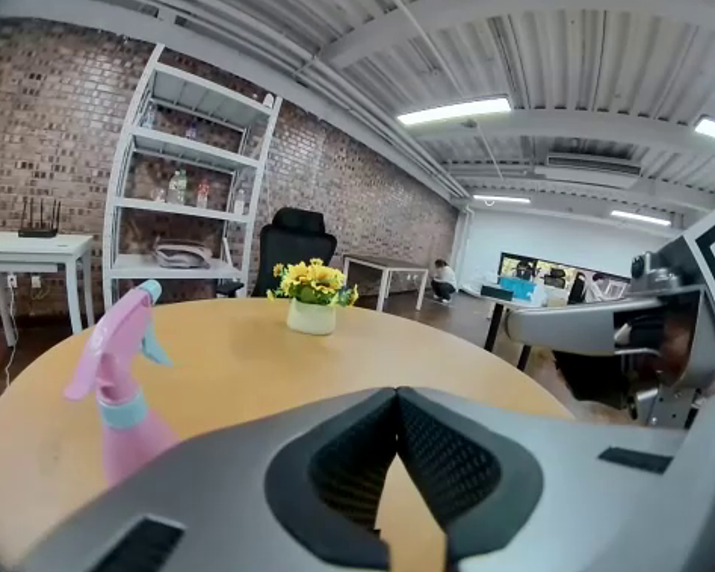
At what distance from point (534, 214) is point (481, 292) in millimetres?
4633

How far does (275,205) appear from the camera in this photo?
7.862 ft

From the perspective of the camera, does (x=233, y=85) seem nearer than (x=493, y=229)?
Yes

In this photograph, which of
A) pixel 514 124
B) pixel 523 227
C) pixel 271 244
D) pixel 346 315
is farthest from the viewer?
pixel 523 227

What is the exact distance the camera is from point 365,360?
0.502m

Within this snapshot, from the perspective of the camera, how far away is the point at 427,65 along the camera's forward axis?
1784 mm

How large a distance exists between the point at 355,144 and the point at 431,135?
114.4 cm

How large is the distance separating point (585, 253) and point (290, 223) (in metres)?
6.183

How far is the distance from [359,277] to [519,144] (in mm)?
3436

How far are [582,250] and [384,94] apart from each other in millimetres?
5435

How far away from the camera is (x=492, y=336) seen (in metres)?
1.853

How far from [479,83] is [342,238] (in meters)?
2.654

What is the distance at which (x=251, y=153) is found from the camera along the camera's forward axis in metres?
2.029

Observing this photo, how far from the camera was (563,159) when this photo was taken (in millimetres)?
2372

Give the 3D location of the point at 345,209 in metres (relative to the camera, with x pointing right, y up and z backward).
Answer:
(-0.186, 1.059, -3.091)

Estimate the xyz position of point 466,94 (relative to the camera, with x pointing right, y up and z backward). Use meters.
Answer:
(1.265, 2.400, -2.080)

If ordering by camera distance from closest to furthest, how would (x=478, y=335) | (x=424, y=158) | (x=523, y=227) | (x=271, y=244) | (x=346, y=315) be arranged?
(x=346, y=315)
(x=271, y=244)
(x=478, y=335)
(x=424, y=158)
(x=523, y=227)

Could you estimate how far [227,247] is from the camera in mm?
2039

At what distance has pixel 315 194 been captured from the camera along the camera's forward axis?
2.701 metres

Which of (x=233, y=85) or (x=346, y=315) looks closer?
(x=346, y=315)

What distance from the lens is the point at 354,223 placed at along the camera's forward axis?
3.266 m

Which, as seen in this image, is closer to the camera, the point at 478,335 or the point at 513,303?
the point at 513,303

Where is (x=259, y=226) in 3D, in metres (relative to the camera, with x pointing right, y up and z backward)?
(-1.048, 0.615, -2.328)
